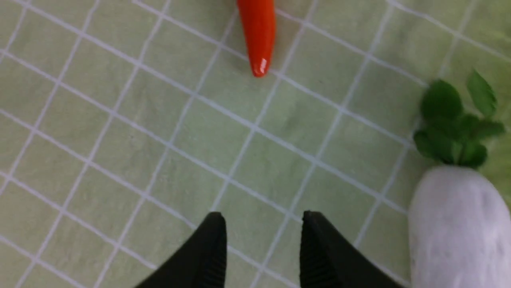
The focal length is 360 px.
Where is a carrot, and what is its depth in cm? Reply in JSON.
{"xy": [261, 39], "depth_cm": 23.5}
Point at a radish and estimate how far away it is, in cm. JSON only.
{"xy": [458, 212], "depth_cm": 19.5}
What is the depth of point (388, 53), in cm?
24.7
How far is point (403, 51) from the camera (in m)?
0.25
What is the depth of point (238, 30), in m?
0.26
